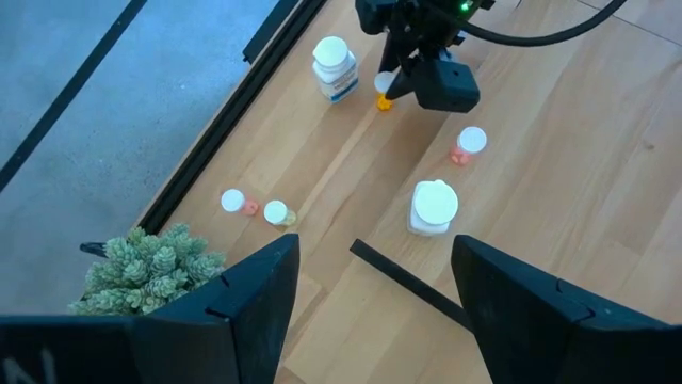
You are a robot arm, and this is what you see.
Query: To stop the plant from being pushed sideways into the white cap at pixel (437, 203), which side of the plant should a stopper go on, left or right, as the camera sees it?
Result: Right.
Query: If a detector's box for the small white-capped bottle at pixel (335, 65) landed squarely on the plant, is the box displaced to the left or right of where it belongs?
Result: Left.
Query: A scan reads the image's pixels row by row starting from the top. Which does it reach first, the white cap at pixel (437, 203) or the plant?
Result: The white cap.
